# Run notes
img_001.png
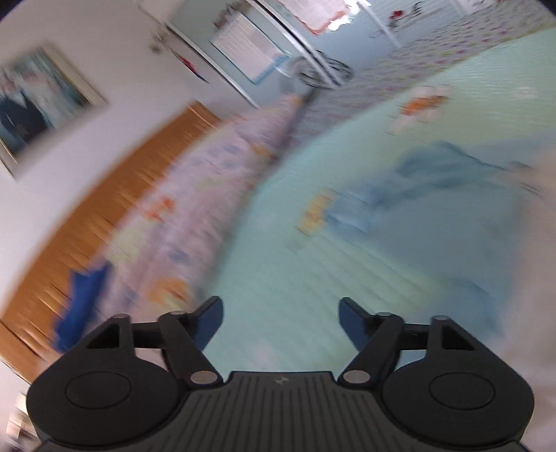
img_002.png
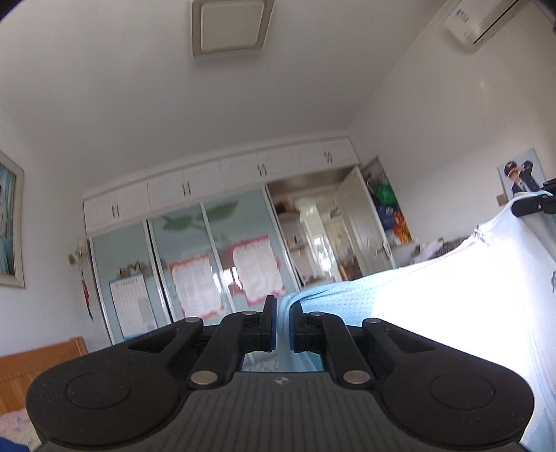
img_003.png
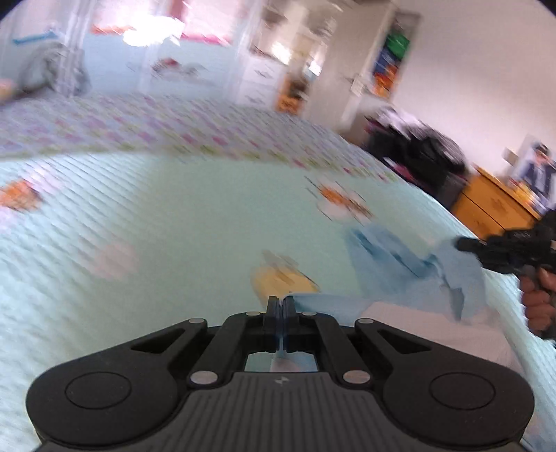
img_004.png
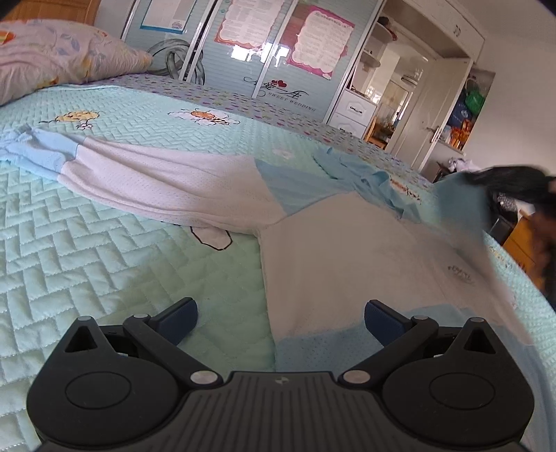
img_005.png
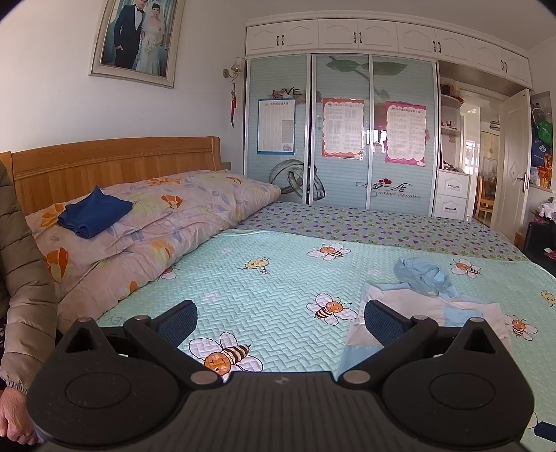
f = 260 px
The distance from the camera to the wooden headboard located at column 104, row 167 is 105.7 cm.
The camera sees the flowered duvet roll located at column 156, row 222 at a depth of 91.6 cm.
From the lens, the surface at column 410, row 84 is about 204.3 cm away.
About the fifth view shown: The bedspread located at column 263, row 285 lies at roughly 78.9 cm from the camera.
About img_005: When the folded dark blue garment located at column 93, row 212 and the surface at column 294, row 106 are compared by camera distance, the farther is the surface at column 294, row 106.
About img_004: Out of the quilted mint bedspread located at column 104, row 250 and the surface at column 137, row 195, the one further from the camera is the surface at column 137, row 195.
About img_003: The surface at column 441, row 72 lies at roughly 152.8 cm from the camera.
